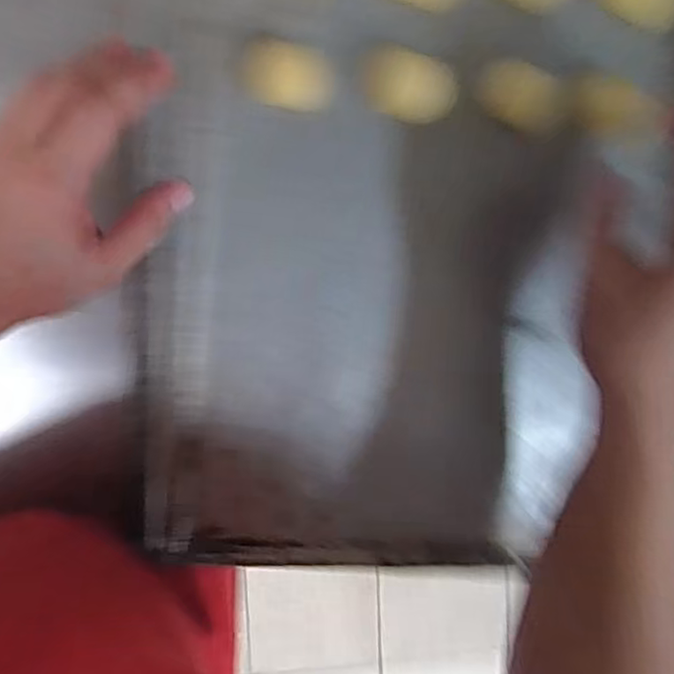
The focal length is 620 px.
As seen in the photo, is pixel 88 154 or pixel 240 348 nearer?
pixel 88 154

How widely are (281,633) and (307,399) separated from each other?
422 millimetres

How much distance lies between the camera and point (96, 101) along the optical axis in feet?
0.910

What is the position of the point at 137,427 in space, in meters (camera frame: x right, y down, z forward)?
(-0.136, 0.061, 0.419)

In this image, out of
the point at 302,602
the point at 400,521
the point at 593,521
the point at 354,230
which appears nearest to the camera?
the point at 593,521

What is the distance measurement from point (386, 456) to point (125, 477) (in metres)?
0.184

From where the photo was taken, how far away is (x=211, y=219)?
39.6 centimetres

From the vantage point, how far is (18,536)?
16.76 inches

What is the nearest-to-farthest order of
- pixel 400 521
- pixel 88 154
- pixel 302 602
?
pixel 88 154
pixel 400 521
pixel 302 602

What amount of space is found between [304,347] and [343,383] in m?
0.035

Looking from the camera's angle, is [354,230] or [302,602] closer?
[354,230]

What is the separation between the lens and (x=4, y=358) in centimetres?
61.9

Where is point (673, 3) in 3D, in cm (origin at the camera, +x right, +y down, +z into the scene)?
(21.0, -20.9, 38.3)

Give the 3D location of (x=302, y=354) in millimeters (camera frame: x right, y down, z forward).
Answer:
(-24, 11, 421)

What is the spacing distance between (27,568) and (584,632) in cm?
32.7

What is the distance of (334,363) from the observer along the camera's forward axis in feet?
1.381

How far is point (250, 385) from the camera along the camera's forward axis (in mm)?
420

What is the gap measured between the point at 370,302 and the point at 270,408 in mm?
99

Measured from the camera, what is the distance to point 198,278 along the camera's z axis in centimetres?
40.3

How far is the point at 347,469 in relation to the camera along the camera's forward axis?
0.434 metres

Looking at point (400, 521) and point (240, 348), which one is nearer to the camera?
point (240, 348)

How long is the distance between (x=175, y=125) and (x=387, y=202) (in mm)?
144

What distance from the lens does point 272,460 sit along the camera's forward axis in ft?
1.412
